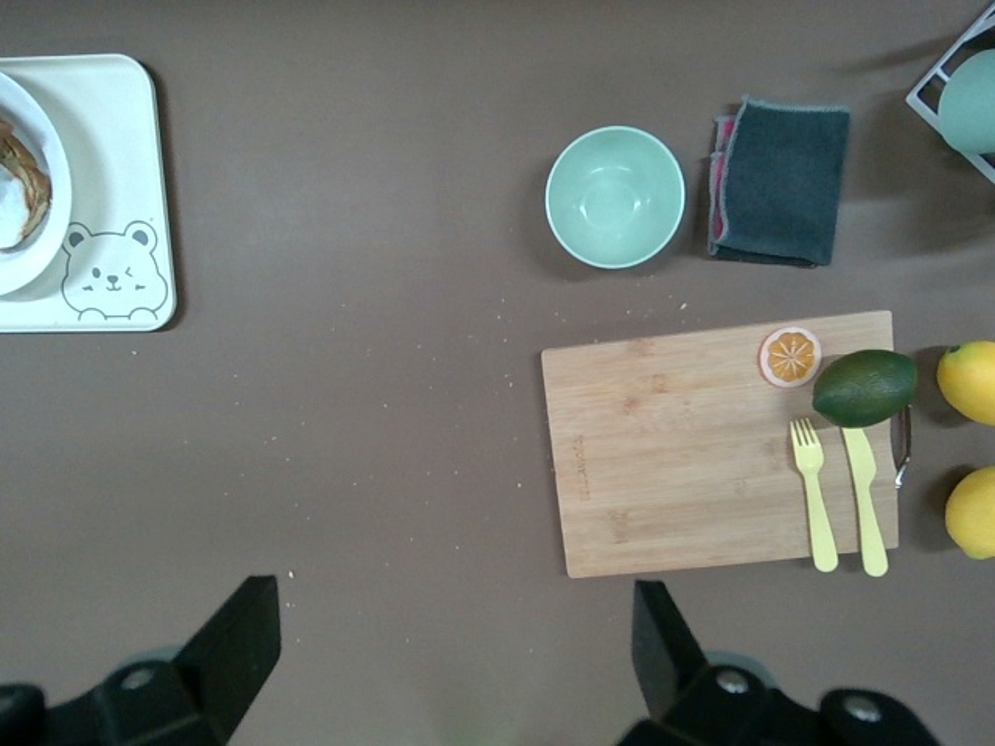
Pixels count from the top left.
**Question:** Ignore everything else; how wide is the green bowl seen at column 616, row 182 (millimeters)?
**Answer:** 120 mm

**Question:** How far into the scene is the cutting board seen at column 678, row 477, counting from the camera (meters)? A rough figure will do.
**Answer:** 0.59 m

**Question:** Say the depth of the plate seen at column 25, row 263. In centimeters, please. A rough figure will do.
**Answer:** 62 cm

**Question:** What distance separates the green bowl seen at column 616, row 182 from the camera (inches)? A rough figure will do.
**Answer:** 22 in

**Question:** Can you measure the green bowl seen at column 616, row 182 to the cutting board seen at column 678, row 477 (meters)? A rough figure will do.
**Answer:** 0.29 m

